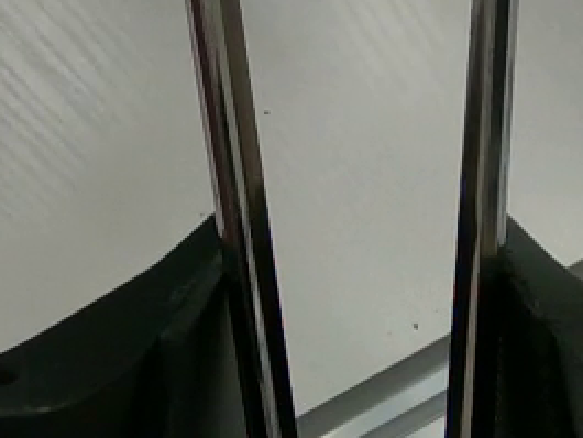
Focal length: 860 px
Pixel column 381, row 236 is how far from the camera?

Around 11.0in.

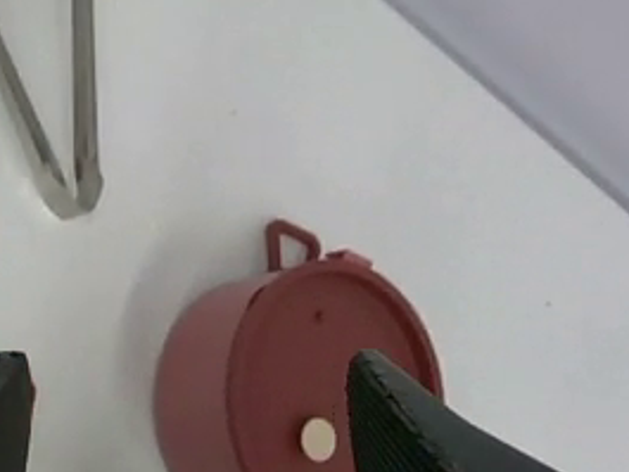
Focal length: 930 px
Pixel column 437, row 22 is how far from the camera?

Around 27.4in.

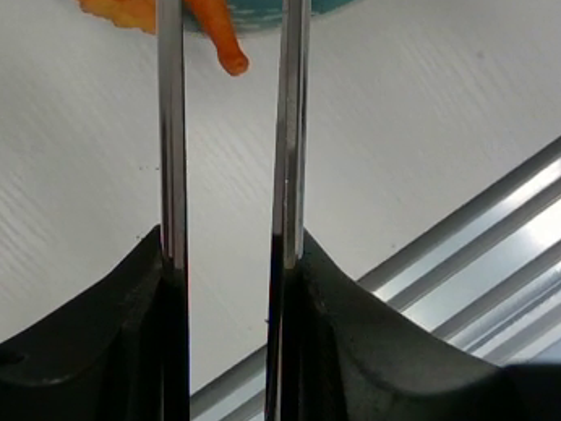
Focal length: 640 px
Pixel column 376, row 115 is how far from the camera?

Around 11.5in.

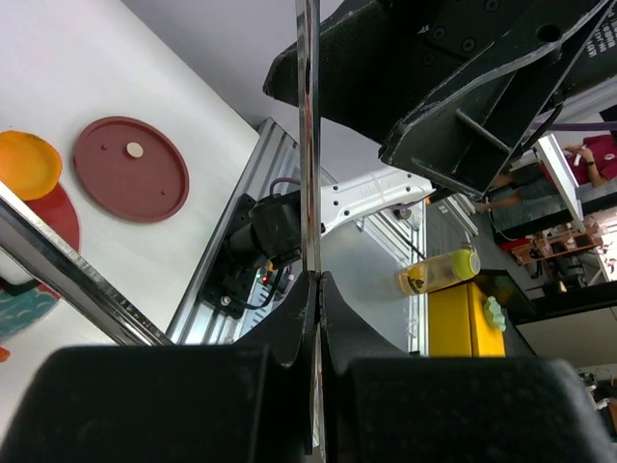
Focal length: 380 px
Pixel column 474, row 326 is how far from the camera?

Around 85.5in.

